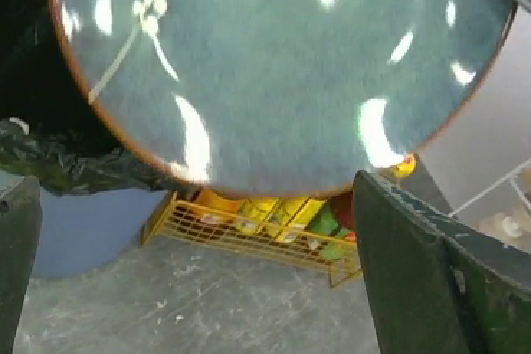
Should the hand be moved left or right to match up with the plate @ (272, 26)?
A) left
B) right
B
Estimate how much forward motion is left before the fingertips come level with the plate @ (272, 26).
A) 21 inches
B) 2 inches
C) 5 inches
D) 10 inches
C
